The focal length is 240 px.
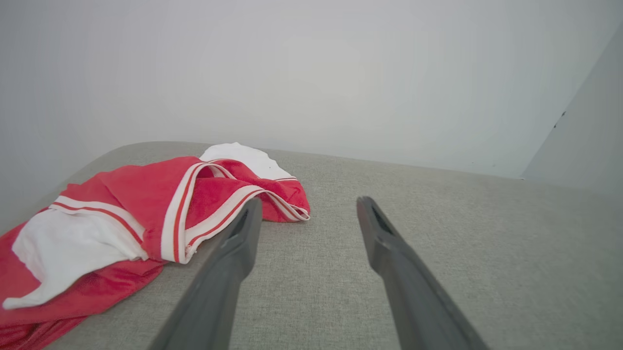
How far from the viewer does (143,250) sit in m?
0.200

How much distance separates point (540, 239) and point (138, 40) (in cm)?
77.1

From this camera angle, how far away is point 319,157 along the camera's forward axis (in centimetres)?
43.8

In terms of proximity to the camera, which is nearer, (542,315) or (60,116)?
(542,315)

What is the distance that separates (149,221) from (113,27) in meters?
0.491

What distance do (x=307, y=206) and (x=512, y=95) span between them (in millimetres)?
569

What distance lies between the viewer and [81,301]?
0.174 m

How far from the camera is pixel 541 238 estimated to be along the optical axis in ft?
1.006

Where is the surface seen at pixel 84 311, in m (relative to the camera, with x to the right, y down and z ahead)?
(-0.173, 0.110, 0.174)

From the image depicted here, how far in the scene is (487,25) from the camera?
46.2 cm

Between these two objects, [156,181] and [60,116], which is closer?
[156,181]

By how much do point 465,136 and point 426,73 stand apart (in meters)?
0.200

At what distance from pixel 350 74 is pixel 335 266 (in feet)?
1.334

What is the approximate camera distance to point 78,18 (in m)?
0.454

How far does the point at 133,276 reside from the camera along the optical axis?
19.9 centimetres

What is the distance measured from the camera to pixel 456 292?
22.7 cm

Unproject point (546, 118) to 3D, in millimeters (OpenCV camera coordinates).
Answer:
(587, -125, 569)

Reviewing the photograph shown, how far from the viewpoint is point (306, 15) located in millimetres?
448

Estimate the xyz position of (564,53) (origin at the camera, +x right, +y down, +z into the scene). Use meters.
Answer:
(0.561, -0.255, 0.492)

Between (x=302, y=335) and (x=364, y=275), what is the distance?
0.263ft

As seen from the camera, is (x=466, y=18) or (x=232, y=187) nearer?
(x=232, y=187)
